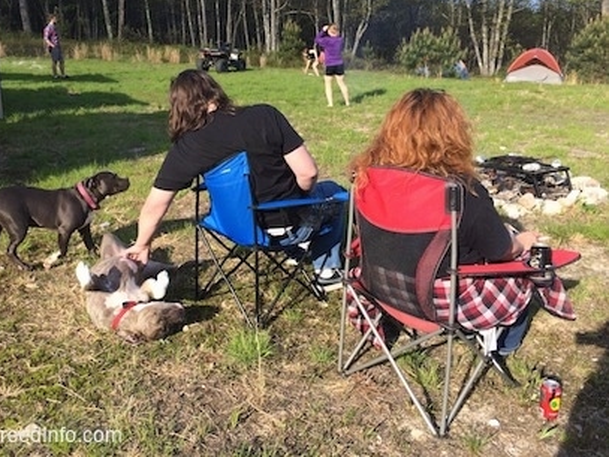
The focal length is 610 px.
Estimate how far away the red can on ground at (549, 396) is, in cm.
237.7
